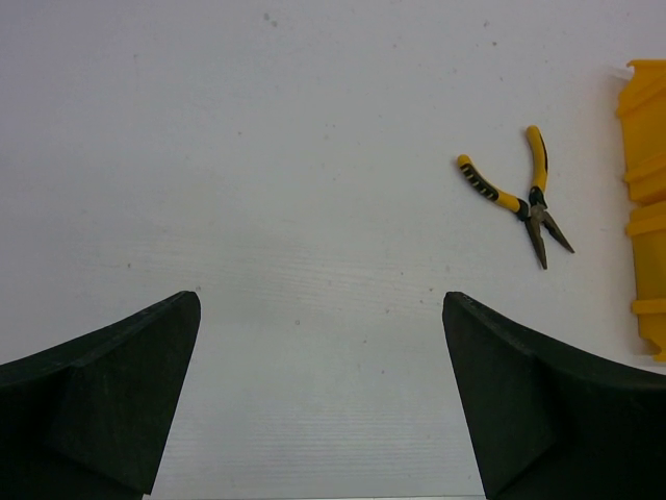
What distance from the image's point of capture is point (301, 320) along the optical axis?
36.5 centimetres

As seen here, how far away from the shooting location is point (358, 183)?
40.4cm

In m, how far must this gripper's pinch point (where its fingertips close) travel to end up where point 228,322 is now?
0.224

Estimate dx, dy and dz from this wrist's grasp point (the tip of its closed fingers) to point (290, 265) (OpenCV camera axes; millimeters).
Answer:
(-35, -8, 224)

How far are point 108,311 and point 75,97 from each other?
0.197m

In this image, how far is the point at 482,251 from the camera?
0.419 m

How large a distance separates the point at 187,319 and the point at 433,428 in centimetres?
30.4

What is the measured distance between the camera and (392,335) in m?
0.381

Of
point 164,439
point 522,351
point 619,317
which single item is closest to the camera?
point 522,351

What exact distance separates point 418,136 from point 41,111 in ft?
1.168

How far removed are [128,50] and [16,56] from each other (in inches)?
3.65

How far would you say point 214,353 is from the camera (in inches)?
13.57

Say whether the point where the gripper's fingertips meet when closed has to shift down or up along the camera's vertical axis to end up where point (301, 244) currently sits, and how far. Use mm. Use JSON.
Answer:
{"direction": "up", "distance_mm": 27}

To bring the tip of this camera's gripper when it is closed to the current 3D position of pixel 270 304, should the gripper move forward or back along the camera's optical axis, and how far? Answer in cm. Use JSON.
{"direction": "forward", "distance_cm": 21.3}

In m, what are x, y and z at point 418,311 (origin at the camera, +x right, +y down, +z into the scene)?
(0.080, 0.054, 0.391)

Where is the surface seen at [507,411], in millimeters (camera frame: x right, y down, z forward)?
(40, 37, 95)

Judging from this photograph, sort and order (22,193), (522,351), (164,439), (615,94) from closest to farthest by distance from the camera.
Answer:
1. (522,351)
2. (164,439)
3. (22,193)
4. (615,94)

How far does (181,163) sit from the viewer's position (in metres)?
0.371

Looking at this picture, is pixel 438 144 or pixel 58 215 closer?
pixel 58 215

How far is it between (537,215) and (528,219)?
0.037 feet

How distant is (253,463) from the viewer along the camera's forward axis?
1.095ft

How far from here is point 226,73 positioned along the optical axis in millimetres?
399

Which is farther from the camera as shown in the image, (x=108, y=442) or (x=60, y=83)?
(x=60, y=83)

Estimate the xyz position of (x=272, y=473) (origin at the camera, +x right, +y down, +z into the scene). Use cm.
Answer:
(-5.3, 18.1, 33.6)

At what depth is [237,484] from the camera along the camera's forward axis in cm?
32.8

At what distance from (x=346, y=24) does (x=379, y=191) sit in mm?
194

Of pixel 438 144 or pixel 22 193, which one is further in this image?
pixel 438 144
